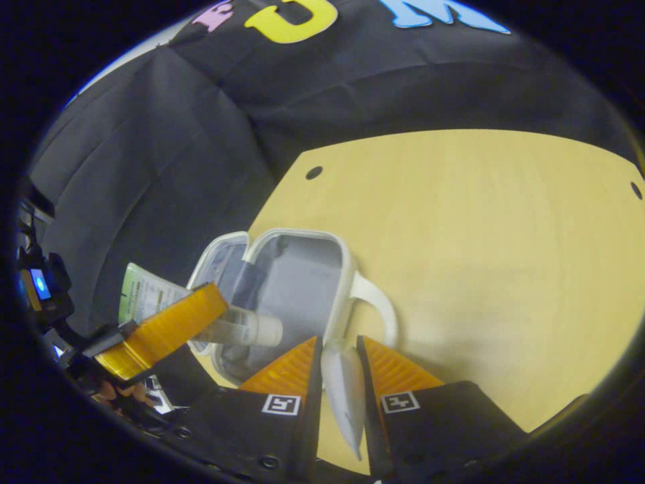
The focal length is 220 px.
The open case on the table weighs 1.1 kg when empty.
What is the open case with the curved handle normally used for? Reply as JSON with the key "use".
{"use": "storing and carrying small items"}
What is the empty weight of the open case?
1.1 kg
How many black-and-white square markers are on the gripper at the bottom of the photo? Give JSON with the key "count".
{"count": 2}
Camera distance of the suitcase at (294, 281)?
353 mm.
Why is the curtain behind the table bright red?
It isn't red; it's black.
